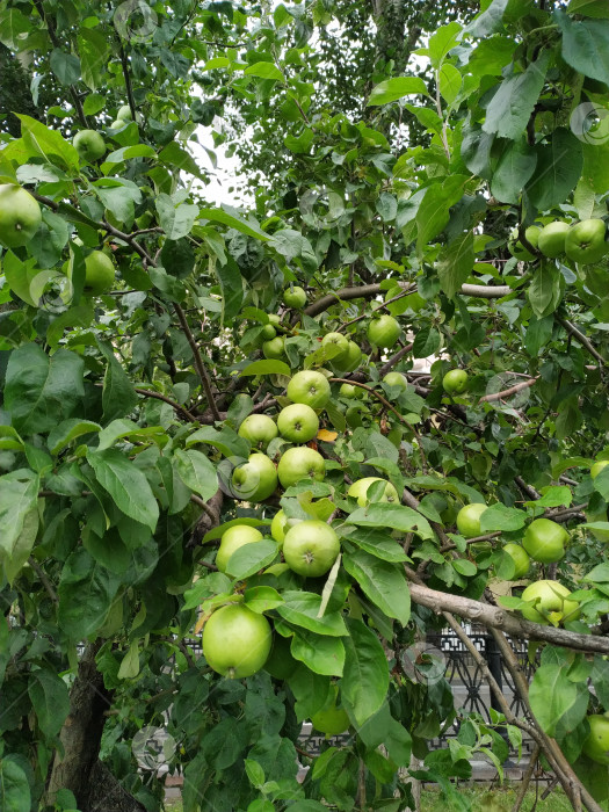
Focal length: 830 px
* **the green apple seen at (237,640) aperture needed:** 6cm
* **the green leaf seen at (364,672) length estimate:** 9cm
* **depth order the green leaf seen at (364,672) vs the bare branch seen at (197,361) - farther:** the bare branch
